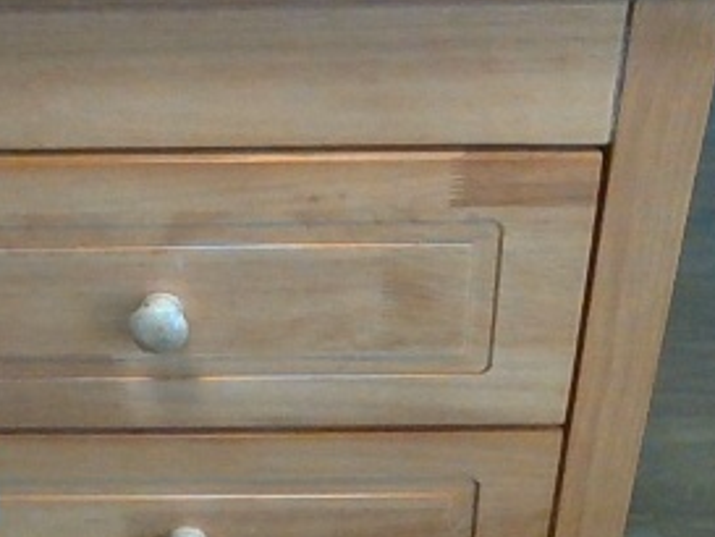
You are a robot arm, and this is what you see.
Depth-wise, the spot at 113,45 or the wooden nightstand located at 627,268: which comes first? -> The spot at 113,45 is the nearer one.
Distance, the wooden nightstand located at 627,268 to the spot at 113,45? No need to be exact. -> I'd say 24 cm.
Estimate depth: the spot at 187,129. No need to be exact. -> It's about 41 cm away.
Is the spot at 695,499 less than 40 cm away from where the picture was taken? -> no
